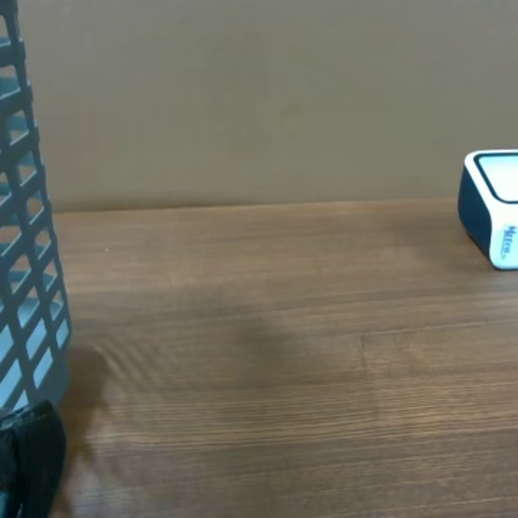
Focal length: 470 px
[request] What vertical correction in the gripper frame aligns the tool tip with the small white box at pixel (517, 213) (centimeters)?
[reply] 8.6 down
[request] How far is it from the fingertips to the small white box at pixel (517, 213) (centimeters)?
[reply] 41.6
